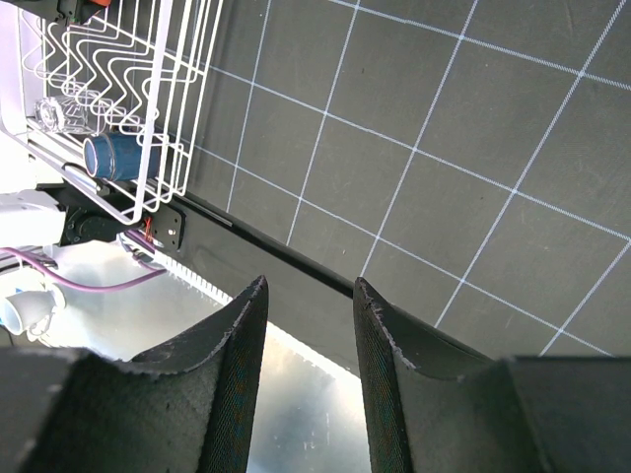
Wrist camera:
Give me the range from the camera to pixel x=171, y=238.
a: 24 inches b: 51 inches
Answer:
a: 24 inches
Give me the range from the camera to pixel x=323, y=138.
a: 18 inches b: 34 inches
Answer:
a: 18 inches
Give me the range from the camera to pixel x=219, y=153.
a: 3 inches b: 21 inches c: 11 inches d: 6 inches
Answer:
b: 21 inches
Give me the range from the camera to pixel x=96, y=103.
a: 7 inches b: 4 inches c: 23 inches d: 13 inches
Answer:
c: 23 inches
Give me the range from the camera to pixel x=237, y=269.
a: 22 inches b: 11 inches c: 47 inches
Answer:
a: 22 inches
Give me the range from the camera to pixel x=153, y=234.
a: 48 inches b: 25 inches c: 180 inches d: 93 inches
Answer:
b: 25 inches
